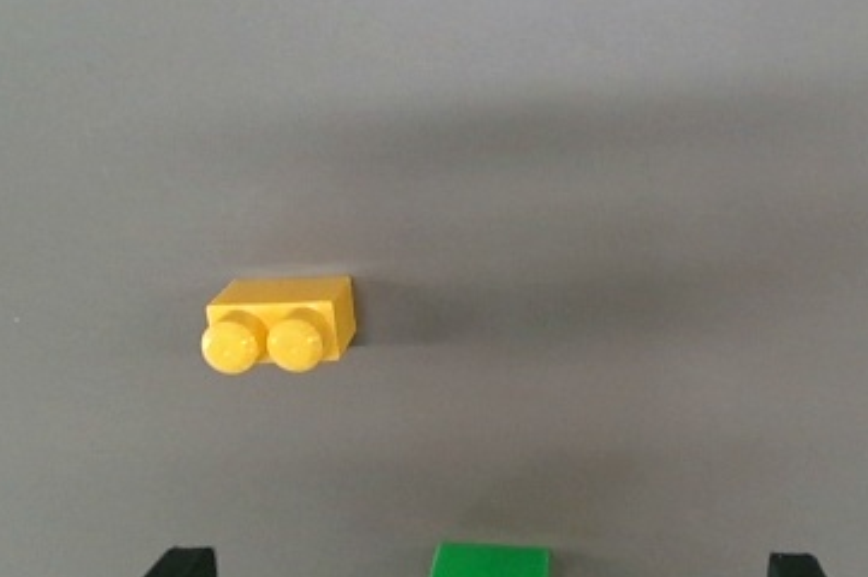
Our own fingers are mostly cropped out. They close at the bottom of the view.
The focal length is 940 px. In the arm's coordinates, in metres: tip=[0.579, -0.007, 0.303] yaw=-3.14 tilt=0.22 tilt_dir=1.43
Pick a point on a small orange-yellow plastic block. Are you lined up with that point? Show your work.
Small orange-yellow plastic block: at (294, 325)
Where the gripper would land: (553, 158)
Gap right in the picture ≈ -0.120 m
Gap up in the picture ≈ -0.065 m
Picture right, in the arm's axes = (cos(yaw), sin(yaw)) = (cos(-3.14), sin(-3.14)) = (-1.000, -0.002)
Picture up, in the arm's axes = (-sin(yaw), cos(yaw)) = (0.002, -1.000)
Move = gap right × picture right + gap up × picture up = -0.120 × (-1.000, -0.002) + (-0.065) × (0.002, -1.000) = (0.120, 0.065) m
New position = tip + move = (0.579, -0.007) + (0.120, 0.065) = (0.699, 0.058) m
Length of the move = √(0.120² + 0.065²) = 0.136 m
Lined up (within 0.02 m)? 0.136 ≥ 0.02, so no
